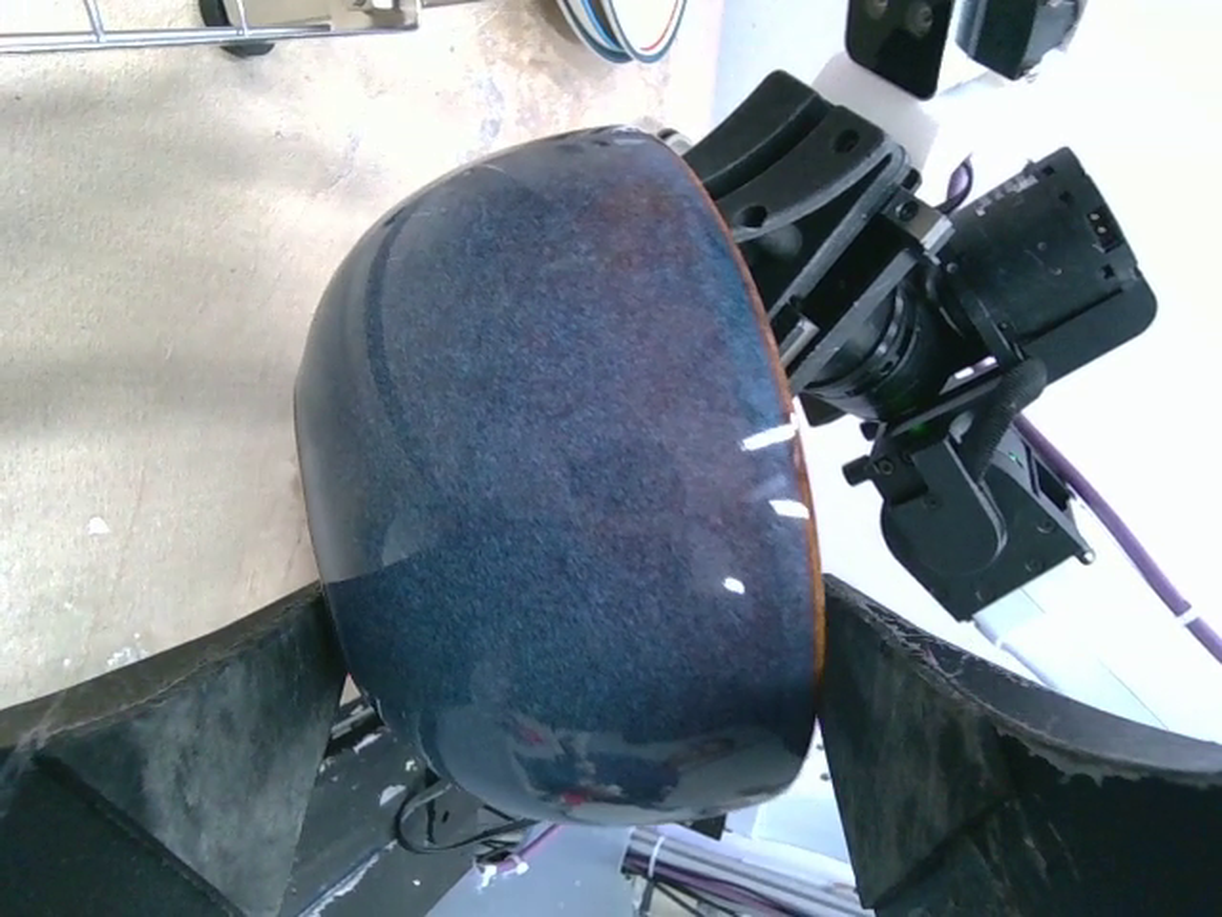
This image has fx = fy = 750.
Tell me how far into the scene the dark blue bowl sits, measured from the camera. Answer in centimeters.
9.7 centimetres
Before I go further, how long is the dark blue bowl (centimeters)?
10.5 centimetres
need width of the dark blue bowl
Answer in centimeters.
7.4 centimetres
